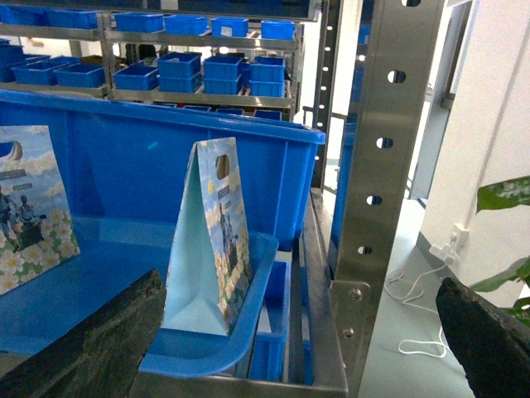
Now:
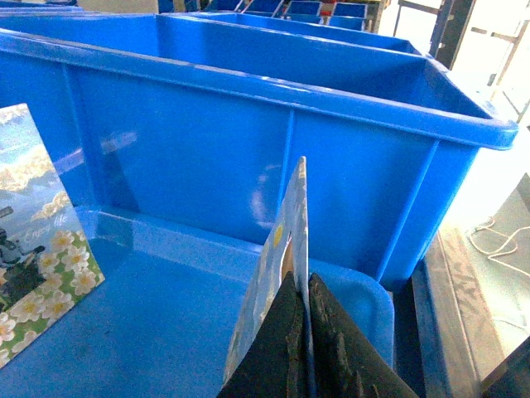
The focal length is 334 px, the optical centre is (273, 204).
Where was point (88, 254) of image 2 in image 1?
[71, 230]
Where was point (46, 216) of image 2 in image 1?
[50, 195]
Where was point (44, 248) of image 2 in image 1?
[45, 217]
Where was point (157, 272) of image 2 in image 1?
[119, 249]
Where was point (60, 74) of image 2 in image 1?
[62, 118]
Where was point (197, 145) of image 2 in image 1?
[150, 158]
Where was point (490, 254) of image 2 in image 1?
[403, 300]
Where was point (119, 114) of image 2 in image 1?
[98, 142]
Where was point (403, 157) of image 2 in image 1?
[272, 154]
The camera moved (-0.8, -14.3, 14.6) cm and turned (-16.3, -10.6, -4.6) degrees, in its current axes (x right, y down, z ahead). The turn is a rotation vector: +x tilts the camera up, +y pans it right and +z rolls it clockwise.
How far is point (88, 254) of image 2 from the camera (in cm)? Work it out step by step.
Match in image 1: (71, 230)
Lens distortion: small
Corrected for the turn = (71, 230) rotated by (16.3, 10.6, 4.6) degrees = (147, 123)
Shift in y = 123 - 254 = -131 px
Pixels from centre = 123 - 204 = -81 px
Depth = (focal length * move down - pixels from centre * move ahead) / shift = (334 * (-14.3) - (-81) * 14.6) / (-131) = (-4776.2 - (-1182.6)) / (-131) = -3593.6 / (-131) = 27.4 cm
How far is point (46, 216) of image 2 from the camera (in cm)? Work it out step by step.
Match in image 1: (50, 195)
Lens distortion: small
Corrected for the turn = (50, 195) rotated by (16.3, 10.6, 4.6) degrees = (126, 87)
Shift in y = 87 - 216 = -129 px
Pixels from centre = 87 - 204 = -117 px
Depth = (focal length * move down - pixels from centre * move ahead) / shift = (334 * (-14.3) - (-117) * 14.6) / (-129) = (-4776.2 - (-1708.2)) / (-129) = -3068 / (-129) = 23.8 cm
